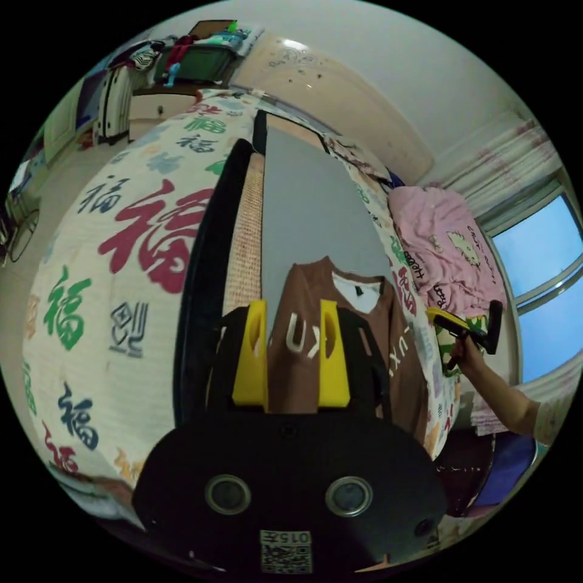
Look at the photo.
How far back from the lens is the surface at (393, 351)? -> 382mm
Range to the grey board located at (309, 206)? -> 429mm
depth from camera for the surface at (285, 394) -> 230mm
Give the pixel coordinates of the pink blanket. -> (443, 242)
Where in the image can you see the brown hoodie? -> (304, 285)
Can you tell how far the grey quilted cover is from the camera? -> Not in view
